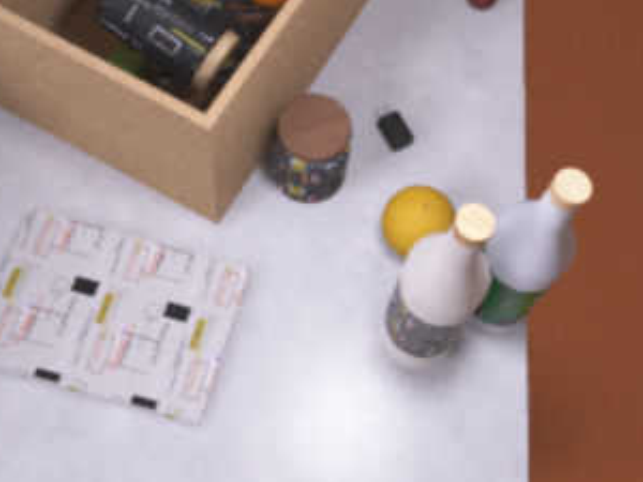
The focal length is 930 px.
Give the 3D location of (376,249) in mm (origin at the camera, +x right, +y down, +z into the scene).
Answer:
(60, 9, 1025)

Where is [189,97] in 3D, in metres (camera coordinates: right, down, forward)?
(-0.152, -0.166, 1.077)

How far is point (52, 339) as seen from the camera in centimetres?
95.7

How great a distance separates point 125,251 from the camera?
0.995 m

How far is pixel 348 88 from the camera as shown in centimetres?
109.8

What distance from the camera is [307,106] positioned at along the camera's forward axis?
0.956 m

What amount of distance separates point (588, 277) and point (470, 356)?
0.887 metres

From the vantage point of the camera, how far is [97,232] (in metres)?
1.001

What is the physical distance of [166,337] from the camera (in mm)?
965

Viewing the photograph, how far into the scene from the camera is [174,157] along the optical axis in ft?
3.016

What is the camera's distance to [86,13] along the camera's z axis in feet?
3.641

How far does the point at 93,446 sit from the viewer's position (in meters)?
0.935

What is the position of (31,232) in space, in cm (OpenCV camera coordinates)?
(-30.2, -1.1, 99.7)

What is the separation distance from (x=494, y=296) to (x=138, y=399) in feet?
1.178
